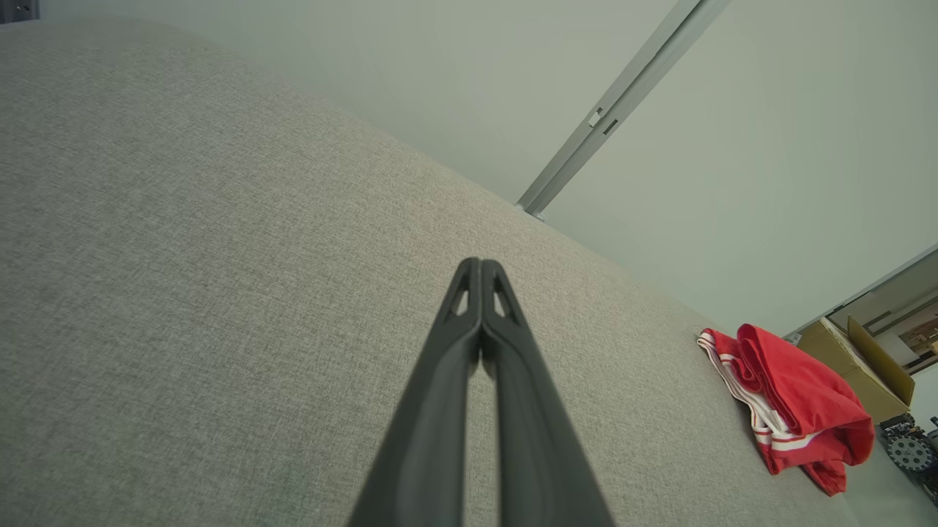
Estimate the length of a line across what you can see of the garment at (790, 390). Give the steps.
Physical size ≈ 21.5 cm
Endpoints: (754, 326), (845, 489)
Apparent size = sqrt((845 - 754)^2 + (489 - 326)^2) = 187 px
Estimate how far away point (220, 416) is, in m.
0.148
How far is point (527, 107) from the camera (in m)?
0.653
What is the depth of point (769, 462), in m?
0.352
